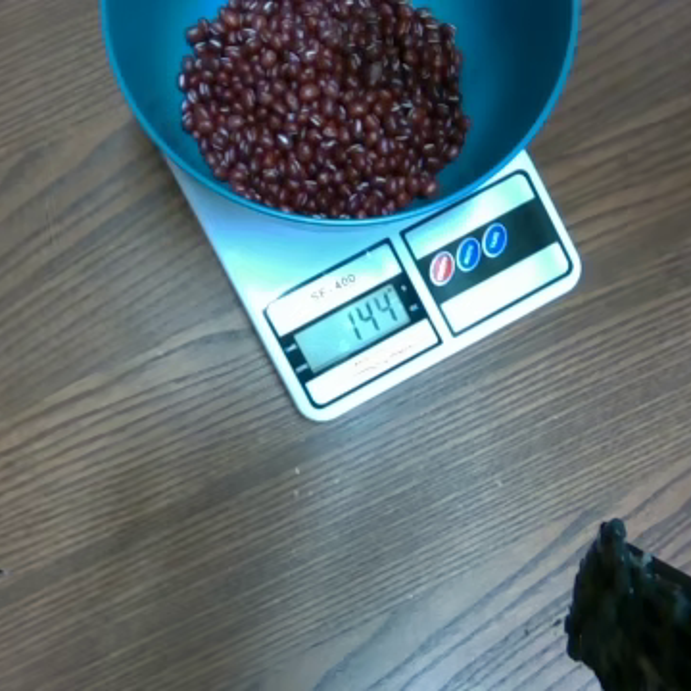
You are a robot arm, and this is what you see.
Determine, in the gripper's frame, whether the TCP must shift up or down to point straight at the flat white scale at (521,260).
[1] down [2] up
1
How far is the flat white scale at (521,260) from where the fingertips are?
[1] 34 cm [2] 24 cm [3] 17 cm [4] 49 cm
2
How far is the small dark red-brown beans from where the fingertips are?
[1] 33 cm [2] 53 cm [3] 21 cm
3
